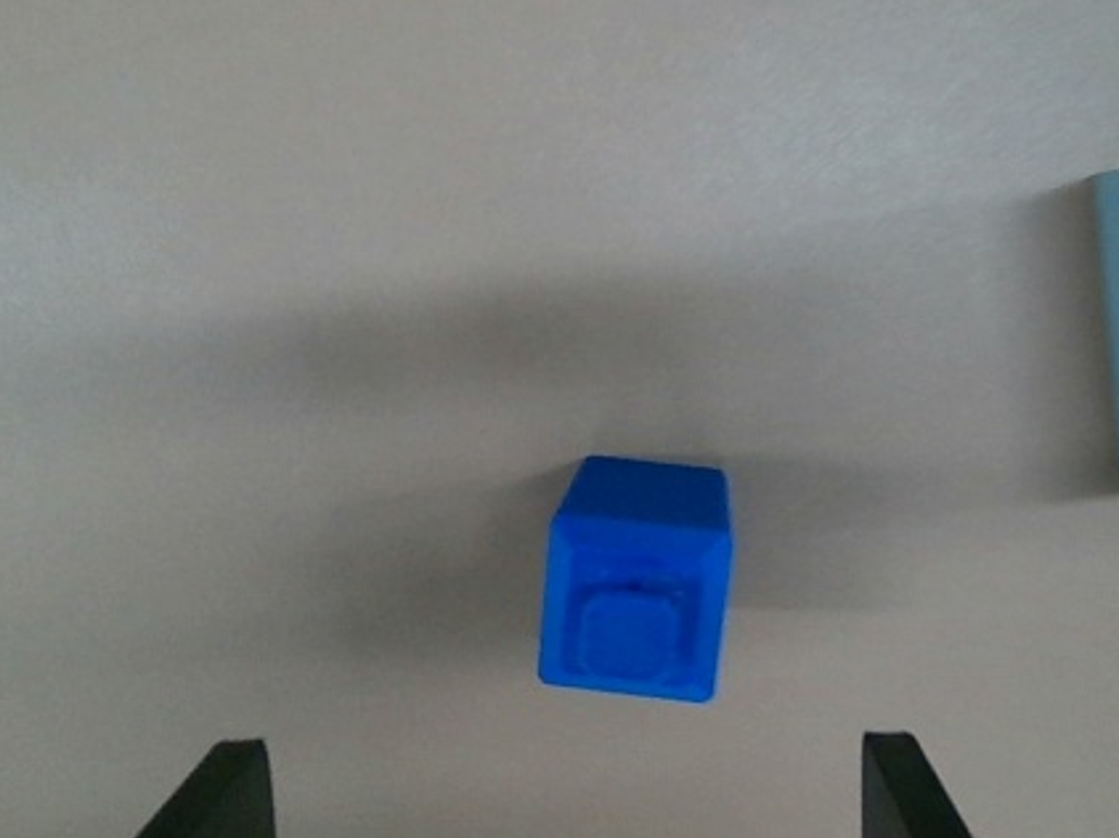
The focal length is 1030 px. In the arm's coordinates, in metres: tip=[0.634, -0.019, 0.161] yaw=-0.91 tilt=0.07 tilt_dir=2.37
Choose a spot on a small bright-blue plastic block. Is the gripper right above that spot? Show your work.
Small bright-blue plastic block: at (643, 539)
Spot straight below the gripper: (630, 537)
Error right in the picture ~ 0.004 m
Error up in the picture ~ 0.000 m
Picture right, in the arm's axes = (cos(yaw), sin(yaw)) = (cos(-0.91), sin(-0.91)) = (0.614, -0.790)
Picture up, in the arm's axes = (-sin(yaw), cos(yaw)) = (0.790, 0.614)
Move = error right * picture right + error up * picture up = 0.004 * (0.614, -0.790) + 0.000 * (0.790, 0.614) = (0.002, -0.003) m
Target = tip + move = (0.634, -0.019) + (0.002, -0.003) = (0.636, -0.022) m
Distance to move = sqrt(0.002**2 + (-0.003)**2) = 0.004 m
Lined up (within 0.02 m)? 0.004 < 0.02, so yes
